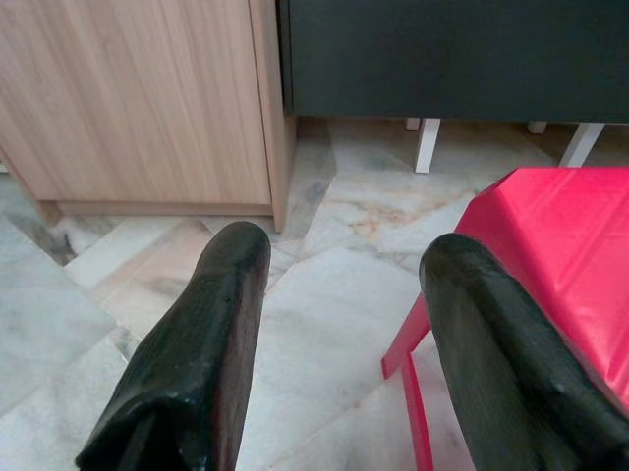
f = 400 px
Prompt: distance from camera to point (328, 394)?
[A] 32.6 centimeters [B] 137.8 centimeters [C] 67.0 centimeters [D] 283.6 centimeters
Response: [C]

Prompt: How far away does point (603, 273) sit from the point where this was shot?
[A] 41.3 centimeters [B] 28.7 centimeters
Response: [B]

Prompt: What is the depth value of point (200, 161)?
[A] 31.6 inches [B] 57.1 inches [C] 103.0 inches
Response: [A]

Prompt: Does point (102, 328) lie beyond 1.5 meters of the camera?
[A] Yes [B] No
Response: [B]

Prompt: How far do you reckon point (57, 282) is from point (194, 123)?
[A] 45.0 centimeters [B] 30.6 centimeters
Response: [A]

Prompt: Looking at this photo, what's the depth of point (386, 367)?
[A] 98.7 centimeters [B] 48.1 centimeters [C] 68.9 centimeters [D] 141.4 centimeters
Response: [C]

